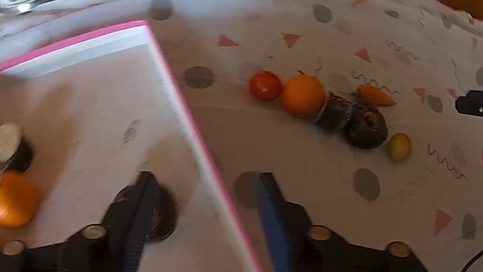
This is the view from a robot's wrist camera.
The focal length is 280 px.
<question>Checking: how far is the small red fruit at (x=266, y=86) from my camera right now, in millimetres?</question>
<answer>242 mm.</answer>
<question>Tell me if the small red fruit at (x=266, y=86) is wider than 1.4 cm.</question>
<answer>Yep.</answer>
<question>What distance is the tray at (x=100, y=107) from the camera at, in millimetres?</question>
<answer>238 mm.</answer>
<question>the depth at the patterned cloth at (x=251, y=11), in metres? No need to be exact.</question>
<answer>0.34 m.</answer>
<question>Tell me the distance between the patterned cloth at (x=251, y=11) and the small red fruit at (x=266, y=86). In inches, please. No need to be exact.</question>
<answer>6 in.</answer>
